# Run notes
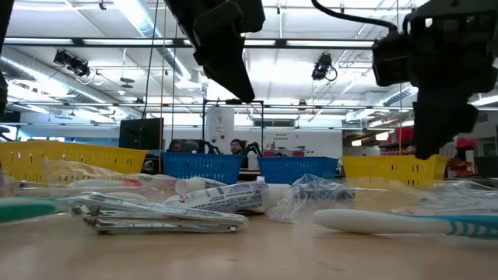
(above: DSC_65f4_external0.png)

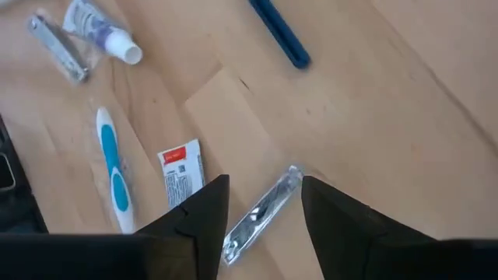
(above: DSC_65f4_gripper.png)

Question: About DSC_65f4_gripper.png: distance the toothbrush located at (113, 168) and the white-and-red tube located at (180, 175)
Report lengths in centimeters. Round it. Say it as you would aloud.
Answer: six centimetres

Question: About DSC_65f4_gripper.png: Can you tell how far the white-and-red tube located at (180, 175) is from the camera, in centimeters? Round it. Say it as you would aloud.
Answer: eighteen centimetres

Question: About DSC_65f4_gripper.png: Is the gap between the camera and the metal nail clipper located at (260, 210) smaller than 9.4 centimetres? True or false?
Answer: false

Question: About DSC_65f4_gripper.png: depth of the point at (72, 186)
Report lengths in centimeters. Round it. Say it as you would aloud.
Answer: twenty-three centimetres

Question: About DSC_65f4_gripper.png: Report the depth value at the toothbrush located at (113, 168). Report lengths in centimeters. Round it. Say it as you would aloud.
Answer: twenty centimetres

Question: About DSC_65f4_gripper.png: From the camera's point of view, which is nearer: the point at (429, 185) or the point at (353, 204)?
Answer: the point at (353, 204)

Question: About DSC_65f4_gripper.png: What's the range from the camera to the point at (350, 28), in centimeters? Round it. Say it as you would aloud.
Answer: fifteen centimetres

